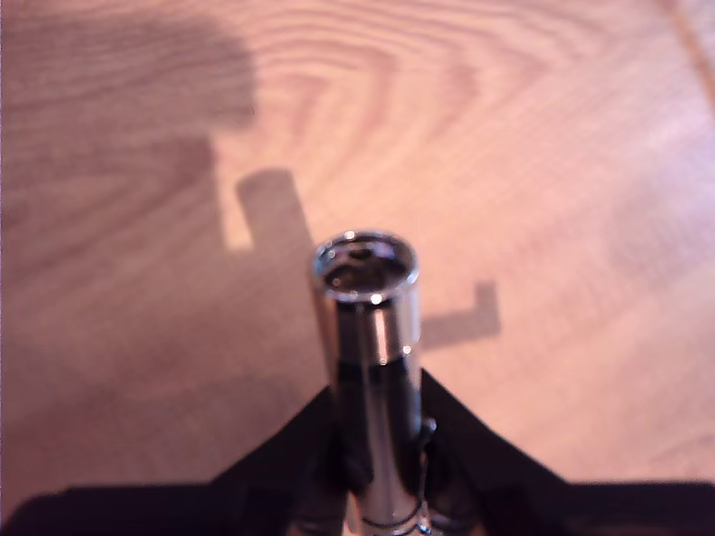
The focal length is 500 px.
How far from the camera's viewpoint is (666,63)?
8.02 inches

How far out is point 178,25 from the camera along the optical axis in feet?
0.47

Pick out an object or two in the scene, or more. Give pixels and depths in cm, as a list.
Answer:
- table (536, 145): 18.2 cm
- metallic laser pointer (366, 313): 7.0 cm

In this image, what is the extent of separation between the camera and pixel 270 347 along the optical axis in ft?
0.49

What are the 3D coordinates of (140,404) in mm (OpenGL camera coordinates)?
(-62, -34, -137)

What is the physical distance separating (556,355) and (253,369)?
0.352ft

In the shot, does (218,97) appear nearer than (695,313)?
Yes

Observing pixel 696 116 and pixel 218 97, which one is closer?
pixel 218 97

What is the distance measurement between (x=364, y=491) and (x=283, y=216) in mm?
85

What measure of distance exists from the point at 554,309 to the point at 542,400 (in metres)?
0.03

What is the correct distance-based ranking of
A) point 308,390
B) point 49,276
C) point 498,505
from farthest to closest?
point 308,390, point 49,276, point 498,505

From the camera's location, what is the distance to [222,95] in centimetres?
14.7

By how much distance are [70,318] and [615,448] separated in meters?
0.19

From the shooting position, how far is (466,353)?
170 millimetres

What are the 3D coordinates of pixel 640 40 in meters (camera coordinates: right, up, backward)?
(0.106, 0.094, -0.200)

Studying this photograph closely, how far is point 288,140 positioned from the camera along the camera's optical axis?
0.15 m

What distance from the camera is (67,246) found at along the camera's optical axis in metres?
0.13

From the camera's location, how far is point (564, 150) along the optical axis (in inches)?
7.32
